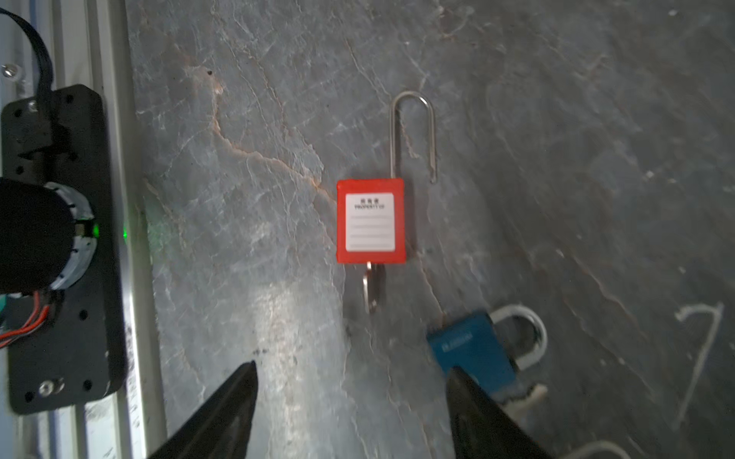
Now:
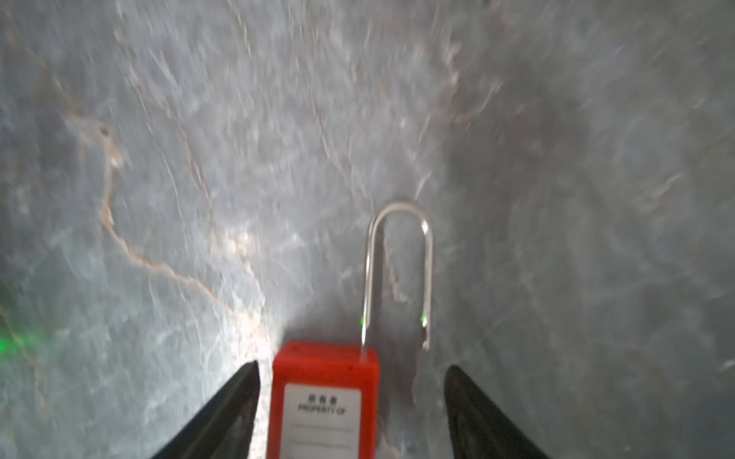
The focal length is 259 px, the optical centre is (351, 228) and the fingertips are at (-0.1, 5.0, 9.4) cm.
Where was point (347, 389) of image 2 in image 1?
[384, 193]
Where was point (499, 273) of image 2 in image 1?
[481, 132]
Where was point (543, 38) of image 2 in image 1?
out of view
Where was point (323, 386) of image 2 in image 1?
[369, 193]
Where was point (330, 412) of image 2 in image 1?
[375, 207]
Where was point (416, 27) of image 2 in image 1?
out of view
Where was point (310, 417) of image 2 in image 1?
[363, 212]
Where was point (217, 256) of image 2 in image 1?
[290, 142]
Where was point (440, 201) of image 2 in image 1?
[437, 90]
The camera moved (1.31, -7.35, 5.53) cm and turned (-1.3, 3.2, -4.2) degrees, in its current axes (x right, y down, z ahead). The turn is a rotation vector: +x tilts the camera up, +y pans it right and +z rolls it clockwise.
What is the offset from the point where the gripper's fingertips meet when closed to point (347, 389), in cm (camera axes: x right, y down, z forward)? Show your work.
In image 1: (384, 193)
Lens distortion: small
Without the rotation = (384, 193) rotated by (1.3, -3.2, 4.2) degrees = (372, 189)
Disparity in y = 189 - 389 = -200 px
Pixels from centre = 189 - 228 = -39 px
Depth = (focal length * move down - pixels from centre * move ahead) / disparity = (259 * (-7.35) - (-39) * 5.53) / (-200) = (-1903.65 - (-215.67)) / (-200) = -1687.98 / (-200) = 8.4 cm
Right of the camera ~ -0.1 cm
Down from the camera ~ 4.9 cm
From the fingertips = (right, down, depth) - fingertips = (-0.1, 4.9, 8.4) - (-0.1, 5.0, 9.4) = (0.0, -0.1, -1.0) cm
Between the fingers? yes
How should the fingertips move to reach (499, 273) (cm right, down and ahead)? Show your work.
In image 1: (481, 132)
Lens distortion: small, but non-square pixels can throw off triangulation
Estimated depth ~ 11.3 cm
Right of the camera ~ 6.5 cm
Down from the camera ~ 1.8 cm
From the fingertips = (right, down, depth) - fingertips = (6.5, 1.8, 11.3) - (-0.1, 5.0, 9.4) = (6.6, -3.2, 1.9) cm
Between the fingers? no
